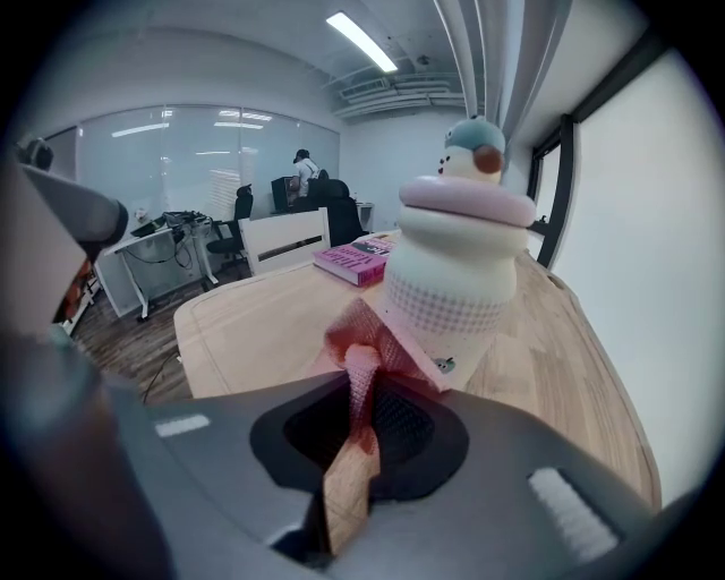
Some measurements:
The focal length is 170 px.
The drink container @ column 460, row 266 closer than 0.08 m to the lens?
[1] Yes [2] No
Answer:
[1]
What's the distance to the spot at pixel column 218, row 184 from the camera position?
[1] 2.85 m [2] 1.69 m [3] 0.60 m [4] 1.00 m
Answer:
[2]
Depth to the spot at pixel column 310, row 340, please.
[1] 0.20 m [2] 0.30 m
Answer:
[1]
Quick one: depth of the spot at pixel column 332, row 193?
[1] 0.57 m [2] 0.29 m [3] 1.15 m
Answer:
[3]
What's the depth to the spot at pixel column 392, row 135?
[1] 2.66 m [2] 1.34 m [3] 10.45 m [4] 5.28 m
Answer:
[1]
